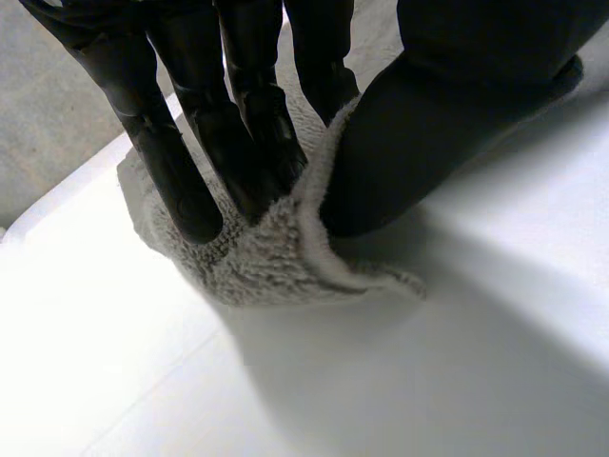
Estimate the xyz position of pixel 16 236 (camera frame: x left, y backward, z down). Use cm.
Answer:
(38.4, -49.2, 0.7)

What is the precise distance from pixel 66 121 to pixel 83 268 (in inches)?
13.52

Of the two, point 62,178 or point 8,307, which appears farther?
point 62,178

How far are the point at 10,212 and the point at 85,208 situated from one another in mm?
240

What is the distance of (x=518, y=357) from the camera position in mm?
139

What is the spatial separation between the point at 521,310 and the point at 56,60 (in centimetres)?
63.6

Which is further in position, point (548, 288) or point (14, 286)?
point (14, 286)

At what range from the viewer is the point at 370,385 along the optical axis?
0.156 m

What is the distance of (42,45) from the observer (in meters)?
0.508

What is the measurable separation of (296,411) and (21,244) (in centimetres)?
46.0

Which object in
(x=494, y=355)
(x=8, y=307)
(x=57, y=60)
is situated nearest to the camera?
(x=494, y=355)

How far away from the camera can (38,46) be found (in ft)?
1.663

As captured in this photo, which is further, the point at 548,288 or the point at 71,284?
the point at 71,284

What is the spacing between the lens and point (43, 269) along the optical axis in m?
0.367

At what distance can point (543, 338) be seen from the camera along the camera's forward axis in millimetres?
139

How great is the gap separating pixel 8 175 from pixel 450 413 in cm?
66.0

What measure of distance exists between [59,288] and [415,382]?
1.029 feet

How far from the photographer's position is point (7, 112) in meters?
0.520

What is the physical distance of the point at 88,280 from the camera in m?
0.309

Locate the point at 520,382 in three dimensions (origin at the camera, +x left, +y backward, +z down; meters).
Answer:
(-0.078, -0.134, 0.055)

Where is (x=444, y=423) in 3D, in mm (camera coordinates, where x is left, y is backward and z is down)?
(-51, -137, 71)

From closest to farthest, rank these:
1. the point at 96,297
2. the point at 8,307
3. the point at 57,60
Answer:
1. the point at 96,297
2. the point at 8,307
3. the point at 57,60

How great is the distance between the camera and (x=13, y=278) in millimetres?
388
